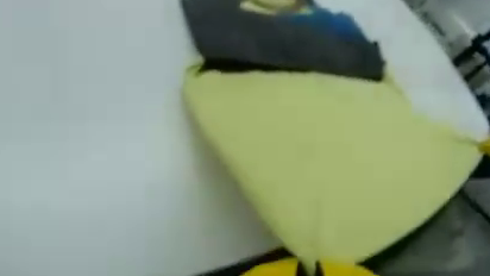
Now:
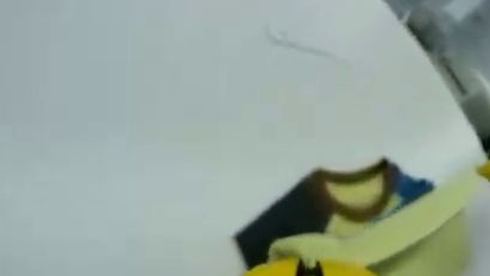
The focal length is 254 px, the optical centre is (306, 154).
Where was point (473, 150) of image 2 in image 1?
[428, 43]
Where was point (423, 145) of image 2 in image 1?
[358, 14]
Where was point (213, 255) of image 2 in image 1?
[161, 17]
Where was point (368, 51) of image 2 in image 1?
out of view
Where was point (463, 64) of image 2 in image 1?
[447, 19]
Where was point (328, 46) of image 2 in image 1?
out of view
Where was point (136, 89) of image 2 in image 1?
out of view
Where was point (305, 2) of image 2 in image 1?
out of view
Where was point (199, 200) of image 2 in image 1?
out of view
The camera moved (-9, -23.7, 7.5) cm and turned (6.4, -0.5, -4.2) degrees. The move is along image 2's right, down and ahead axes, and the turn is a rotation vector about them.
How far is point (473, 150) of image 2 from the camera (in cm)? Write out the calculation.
In image 1: (428, 43)
Lens distortion: too large to triangulate
Estimated depth ≈ 65.2 cm
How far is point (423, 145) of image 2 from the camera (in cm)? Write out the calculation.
In image 1: (358, 14)
Lens distortion: too large to triangulate
Estimated depth ≈ 46.9 cm
